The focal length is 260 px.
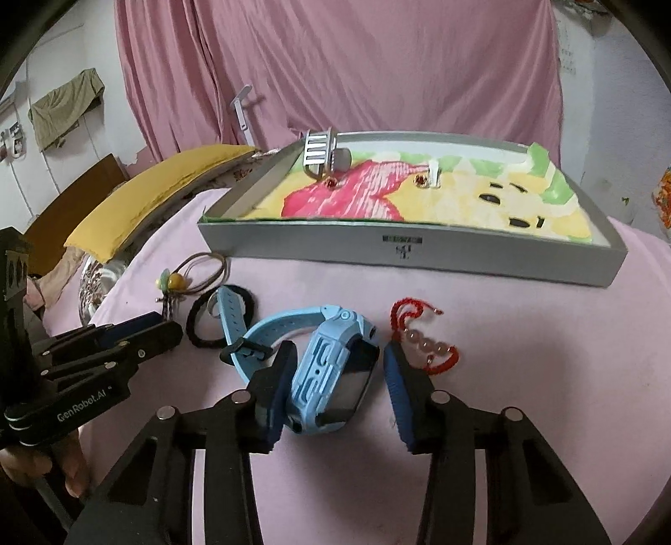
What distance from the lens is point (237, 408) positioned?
69 mm

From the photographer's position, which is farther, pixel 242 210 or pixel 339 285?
pixel 242 210

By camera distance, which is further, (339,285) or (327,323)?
(339,285)

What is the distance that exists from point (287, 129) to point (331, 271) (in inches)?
49.32

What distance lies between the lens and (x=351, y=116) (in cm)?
100.4

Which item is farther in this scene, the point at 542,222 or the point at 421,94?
the point at 421,94

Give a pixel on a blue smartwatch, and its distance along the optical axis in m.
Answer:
[336, 373], 0.090 m

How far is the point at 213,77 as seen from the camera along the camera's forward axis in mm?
883

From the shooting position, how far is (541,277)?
0.136 meters

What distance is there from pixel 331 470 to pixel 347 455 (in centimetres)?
1.0

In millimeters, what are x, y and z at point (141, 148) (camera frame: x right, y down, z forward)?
(-1612, -1113, 1437)

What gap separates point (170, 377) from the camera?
0.457ft

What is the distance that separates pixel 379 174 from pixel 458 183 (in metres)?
0.089

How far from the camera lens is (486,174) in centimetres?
25.1

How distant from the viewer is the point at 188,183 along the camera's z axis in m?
0.559

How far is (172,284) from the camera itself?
18.5 cm

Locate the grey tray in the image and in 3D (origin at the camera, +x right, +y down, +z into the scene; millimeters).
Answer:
(420, 255), at (51, -17, 154)

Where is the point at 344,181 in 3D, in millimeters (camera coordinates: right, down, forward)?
(7, -114, 272)

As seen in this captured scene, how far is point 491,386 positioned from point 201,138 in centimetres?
175.4

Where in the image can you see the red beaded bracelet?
(424,342)
